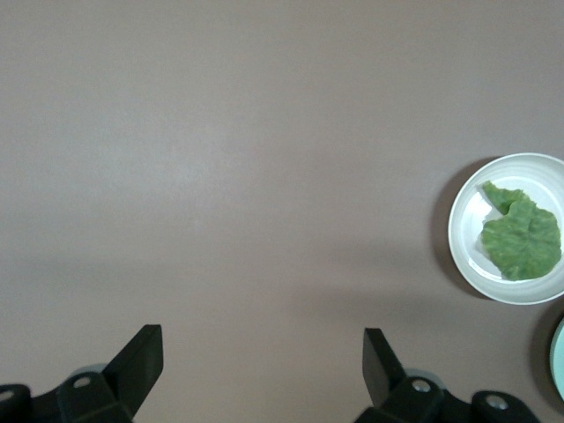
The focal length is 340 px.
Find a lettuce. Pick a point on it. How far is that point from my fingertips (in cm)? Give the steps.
Where the fingertips would meet: pixel (263, 344), depth ≈ 16.4 cm
Lettuce: pixel (522, 239), depth ≈ 44.4 cm
Forward = object depth - fingertip depth = 44.4 - 16.4 = 28.0 cm
Right of the fingertips ≈ 32.2 cm
Down from the fingertips ≈ -3.1 cm
Total distance = √(forward² + right² + down²) = √(28.0² + 32.2² + (-3.1)²) = 42.8 cm
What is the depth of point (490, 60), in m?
0.46
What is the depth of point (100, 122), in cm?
46.1
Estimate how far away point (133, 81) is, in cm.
45.8
